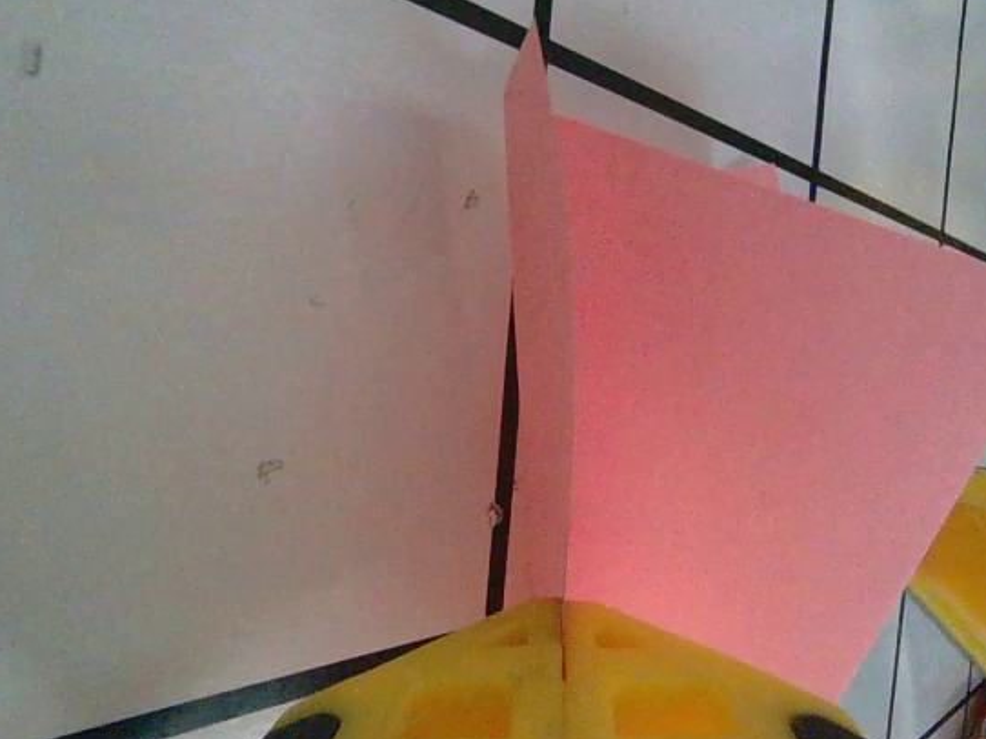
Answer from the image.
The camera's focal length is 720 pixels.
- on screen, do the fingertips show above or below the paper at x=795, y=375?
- below
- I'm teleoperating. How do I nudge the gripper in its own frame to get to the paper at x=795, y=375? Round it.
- right by 2 inches / up by 0 inches / forward by 2 inches
